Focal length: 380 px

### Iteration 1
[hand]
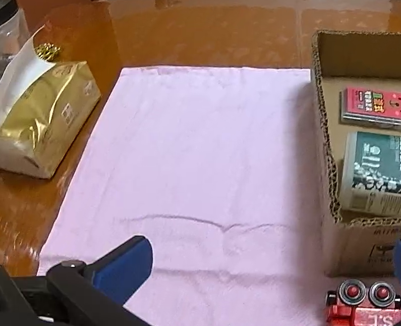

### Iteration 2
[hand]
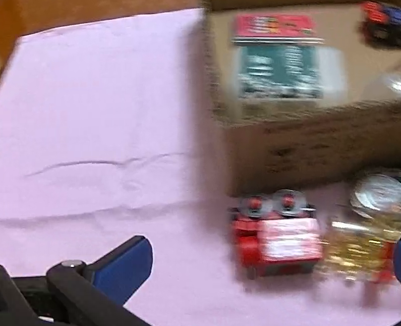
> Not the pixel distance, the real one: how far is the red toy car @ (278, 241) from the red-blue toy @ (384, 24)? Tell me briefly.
Just about 252 mm.
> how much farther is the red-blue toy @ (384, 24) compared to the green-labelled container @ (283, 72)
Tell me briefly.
The red-blue toy @ (384, 24) is 63 mm farther back.
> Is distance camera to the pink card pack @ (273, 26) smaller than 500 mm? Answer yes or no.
Yes.
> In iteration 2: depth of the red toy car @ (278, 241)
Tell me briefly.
Around 216 mm.
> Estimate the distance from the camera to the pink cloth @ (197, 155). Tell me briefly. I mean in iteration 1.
The depth is 367 mm.
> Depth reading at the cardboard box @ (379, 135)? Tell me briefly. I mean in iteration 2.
228 mm.
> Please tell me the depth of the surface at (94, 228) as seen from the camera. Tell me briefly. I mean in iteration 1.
325 mm, roughly.
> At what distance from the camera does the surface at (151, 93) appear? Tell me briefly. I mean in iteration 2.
That's 345 mm.
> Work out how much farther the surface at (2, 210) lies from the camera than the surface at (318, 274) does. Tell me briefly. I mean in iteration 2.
About 57 mm.
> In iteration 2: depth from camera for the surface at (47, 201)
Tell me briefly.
The camera is 283 mm from the surface at (47, 201).
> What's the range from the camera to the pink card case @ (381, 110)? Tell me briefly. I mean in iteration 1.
It's 340 mm away.
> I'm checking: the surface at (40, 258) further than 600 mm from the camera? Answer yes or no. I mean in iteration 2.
No.
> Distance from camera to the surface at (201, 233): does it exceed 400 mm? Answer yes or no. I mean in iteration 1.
No.
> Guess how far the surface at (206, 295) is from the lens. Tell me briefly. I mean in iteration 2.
About 227 mm from the camera.
